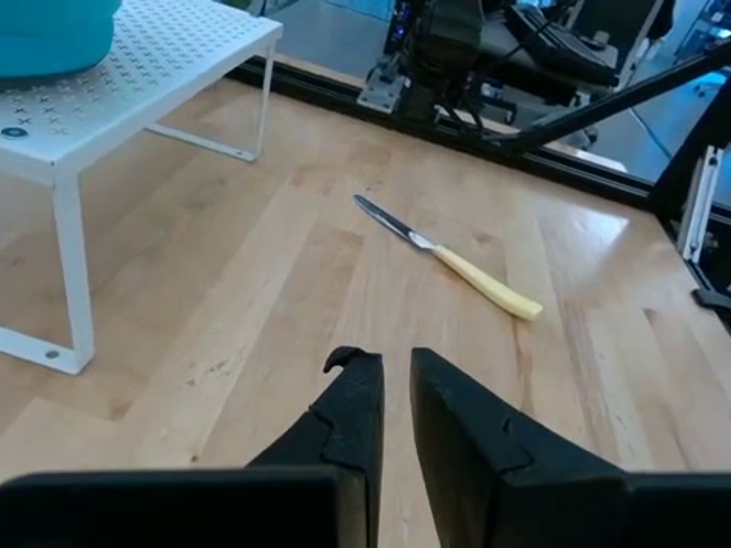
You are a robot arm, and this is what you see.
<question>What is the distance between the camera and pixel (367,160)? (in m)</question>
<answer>0.592 m</answer>
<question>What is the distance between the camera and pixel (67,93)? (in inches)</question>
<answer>9.1 in</answer>
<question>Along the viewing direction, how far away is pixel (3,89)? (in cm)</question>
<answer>21.5 cm</answer>
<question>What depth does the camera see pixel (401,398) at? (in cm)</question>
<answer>32.0 cm</answer>
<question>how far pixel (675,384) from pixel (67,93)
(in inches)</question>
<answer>18.6 in</answer>
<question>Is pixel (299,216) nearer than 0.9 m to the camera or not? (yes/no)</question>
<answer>yes</answer>
